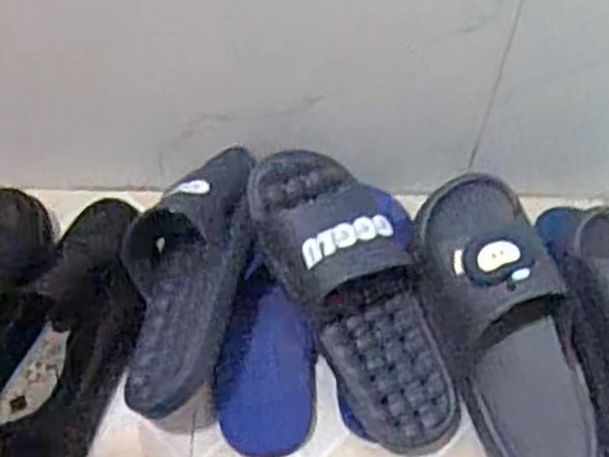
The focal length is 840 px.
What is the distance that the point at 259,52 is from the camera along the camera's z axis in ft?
2.604

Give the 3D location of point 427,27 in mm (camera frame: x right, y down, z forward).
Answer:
(109, -178, 737)

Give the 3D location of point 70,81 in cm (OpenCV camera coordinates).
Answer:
(-24.3, -15.4, 88.6)

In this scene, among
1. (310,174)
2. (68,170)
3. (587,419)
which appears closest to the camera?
(587,419)

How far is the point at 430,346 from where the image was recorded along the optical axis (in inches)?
28.22

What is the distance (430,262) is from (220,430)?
23.6 centimetres

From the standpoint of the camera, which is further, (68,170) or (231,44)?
(68,170)

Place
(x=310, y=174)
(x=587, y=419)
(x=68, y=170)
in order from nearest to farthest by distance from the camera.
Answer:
(x=587, y=419)
(x=310, y=174)
(x=68, y=170)

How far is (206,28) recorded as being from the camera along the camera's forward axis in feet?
2.526

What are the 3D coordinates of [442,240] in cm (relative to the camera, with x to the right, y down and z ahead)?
(11.7, 1.0, 70.7)

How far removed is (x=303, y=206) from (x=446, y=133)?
6.87 inches

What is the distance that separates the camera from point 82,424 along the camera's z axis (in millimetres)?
730

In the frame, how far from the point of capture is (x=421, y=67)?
775mm

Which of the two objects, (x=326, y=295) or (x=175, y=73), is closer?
(x=326, y=295)

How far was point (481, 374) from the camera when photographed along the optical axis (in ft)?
2.332

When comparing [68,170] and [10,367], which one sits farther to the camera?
[68,170]

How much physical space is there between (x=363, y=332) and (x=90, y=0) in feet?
1.295

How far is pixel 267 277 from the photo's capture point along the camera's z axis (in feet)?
2.466

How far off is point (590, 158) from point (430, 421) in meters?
0.323

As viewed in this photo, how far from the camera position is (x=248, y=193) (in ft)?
2.505

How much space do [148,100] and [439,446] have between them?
454 mm

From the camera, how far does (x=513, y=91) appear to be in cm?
78.4

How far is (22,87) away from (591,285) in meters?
0.615
